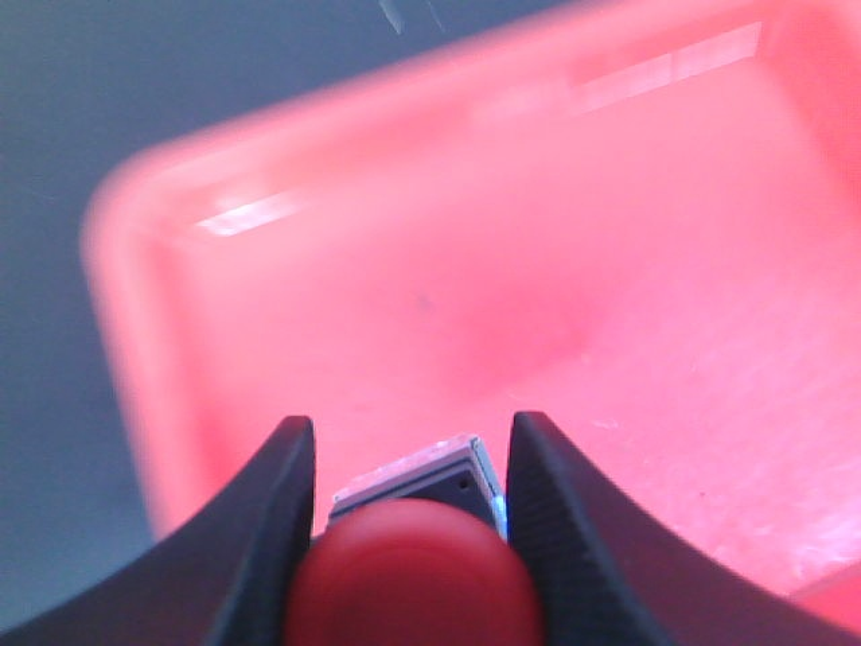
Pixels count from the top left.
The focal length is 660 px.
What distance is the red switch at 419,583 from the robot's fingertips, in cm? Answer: 3.9 centimeters
